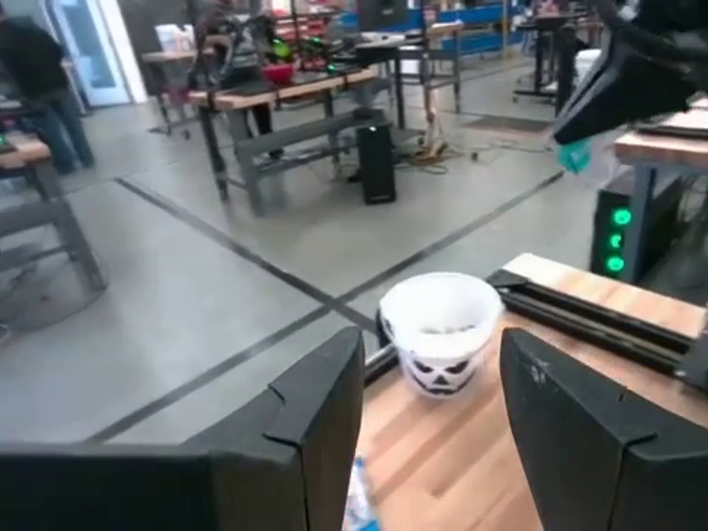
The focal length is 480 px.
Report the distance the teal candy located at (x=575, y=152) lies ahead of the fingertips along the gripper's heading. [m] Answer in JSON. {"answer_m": 0.245}
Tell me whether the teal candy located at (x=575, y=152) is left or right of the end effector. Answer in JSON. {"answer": "right"}
